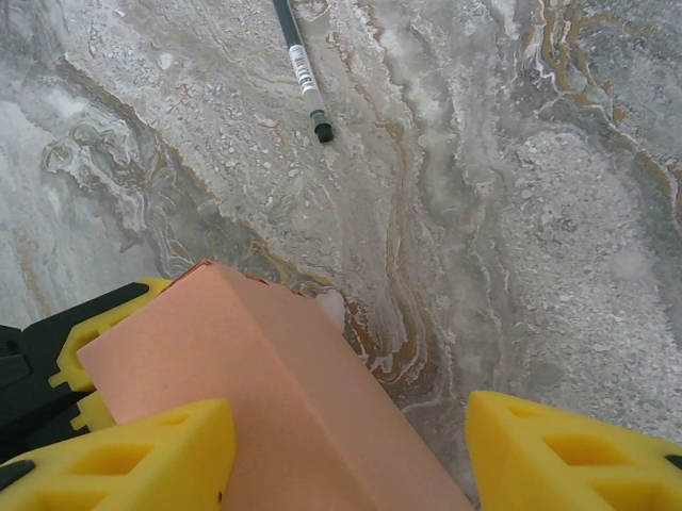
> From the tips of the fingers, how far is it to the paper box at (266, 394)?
approximately 19 mm
